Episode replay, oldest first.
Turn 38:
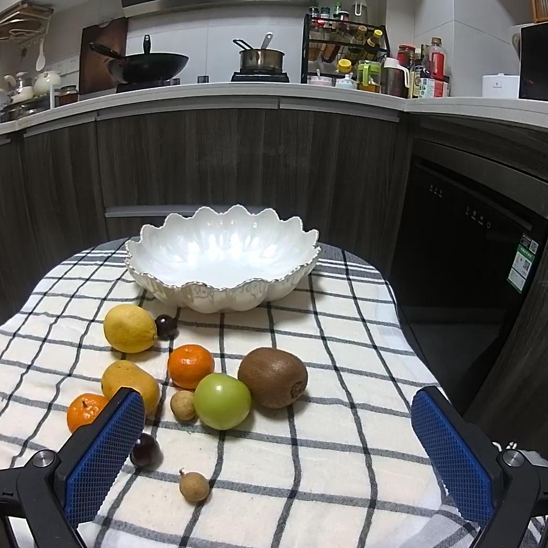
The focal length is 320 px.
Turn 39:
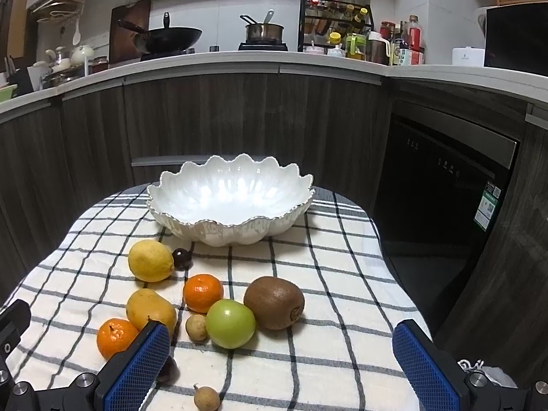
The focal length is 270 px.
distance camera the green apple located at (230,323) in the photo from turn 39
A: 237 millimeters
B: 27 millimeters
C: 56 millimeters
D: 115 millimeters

A

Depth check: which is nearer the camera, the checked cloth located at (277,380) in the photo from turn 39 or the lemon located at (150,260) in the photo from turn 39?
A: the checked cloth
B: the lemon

A

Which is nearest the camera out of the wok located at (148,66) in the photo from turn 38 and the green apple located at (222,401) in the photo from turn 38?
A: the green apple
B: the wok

A

